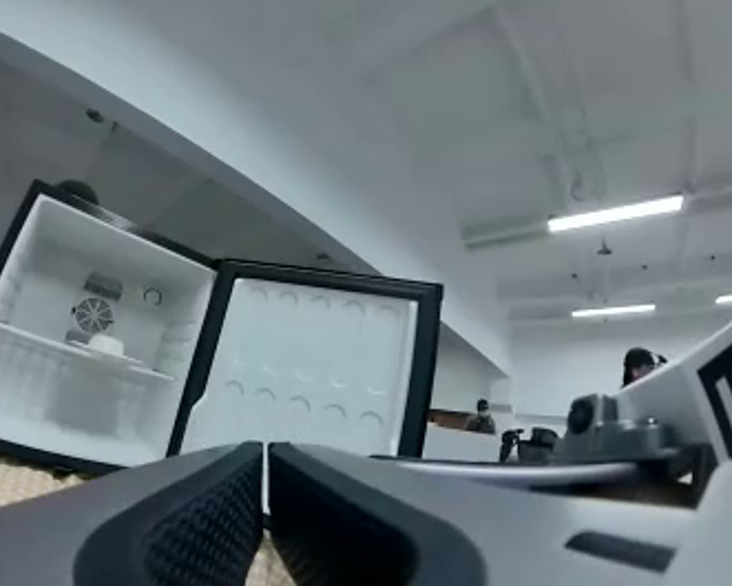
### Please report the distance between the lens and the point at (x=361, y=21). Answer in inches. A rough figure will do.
roughly 88 inches

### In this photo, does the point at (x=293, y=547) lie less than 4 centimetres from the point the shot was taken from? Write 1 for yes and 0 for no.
0

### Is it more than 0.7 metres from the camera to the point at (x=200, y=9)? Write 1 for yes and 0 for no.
1

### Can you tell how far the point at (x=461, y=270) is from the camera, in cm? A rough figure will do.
roughly 446 centimetres

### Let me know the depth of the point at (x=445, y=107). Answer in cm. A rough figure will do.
roughly 295 centimetres

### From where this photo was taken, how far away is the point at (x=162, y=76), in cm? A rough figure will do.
roughly 139 centimetres

